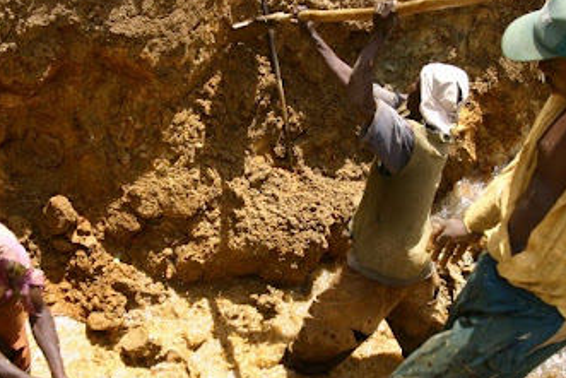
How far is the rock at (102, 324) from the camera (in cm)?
408.6
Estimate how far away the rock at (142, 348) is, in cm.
399.8
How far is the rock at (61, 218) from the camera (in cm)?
412.5
